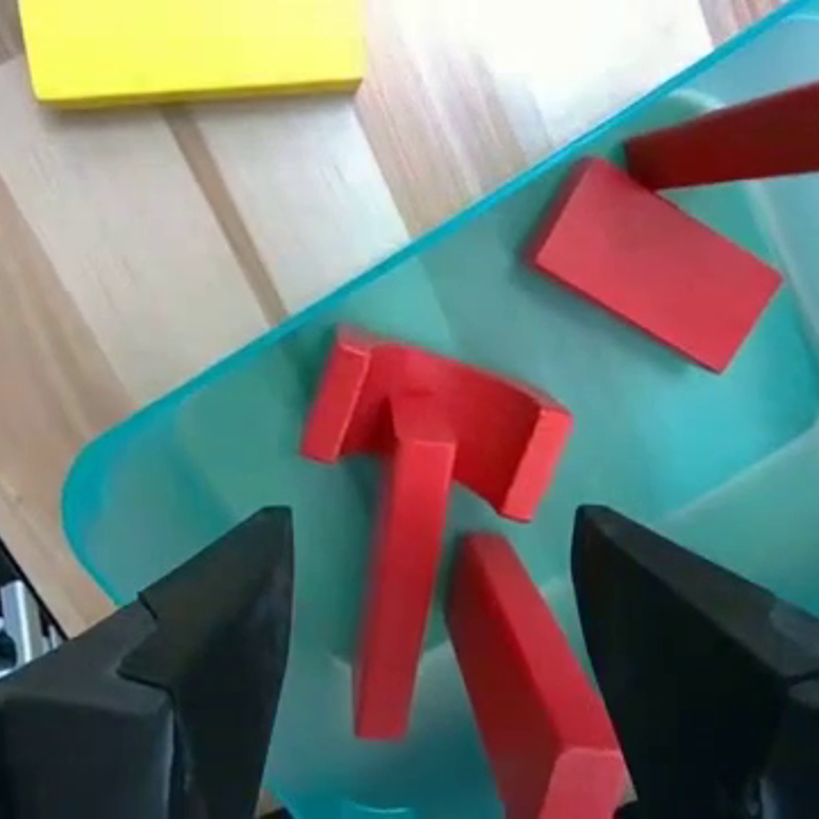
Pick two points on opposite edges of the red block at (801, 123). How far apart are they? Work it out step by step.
Actual size ≈ 1.4 cm
Edge pixels: (792, 90), (815, 169)
Size in the image = √((815 − 792)² + (169 − 90)²) = 82 px
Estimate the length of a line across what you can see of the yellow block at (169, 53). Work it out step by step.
Actual size ≈ 7.5 cm
Edge pixels: (28, 53), (362, 53)
Size in the image = 362 − 28 = 334 px
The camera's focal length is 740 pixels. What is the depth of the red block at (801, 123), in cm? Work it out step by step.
Distance from the camera = focal length × actual size / size in the image = 740 × 1.4 / 82 = 12.6 cm
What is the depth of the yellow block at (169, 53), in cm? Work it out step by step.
Distance from the camera = focal length × actual size / size in the image = 740 × 7.5 / 334 = 16.6 cm
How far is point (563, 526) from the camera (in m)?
0.219
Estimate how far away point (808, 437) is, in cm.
21.6
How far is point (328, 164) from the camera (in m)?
0.188
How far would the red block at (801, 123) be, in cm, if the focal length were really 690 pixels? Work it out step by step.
Distance from the camera = focal length × actual size / size in the image = 690 × 1.4 / 82 = 11.8 cm
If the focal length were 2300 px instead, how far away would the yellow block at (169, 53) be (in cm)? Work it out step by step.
Distance from the camera = focal length × actual size / size in the image = 2300 × 7.5 / 334 = 51.6 cm
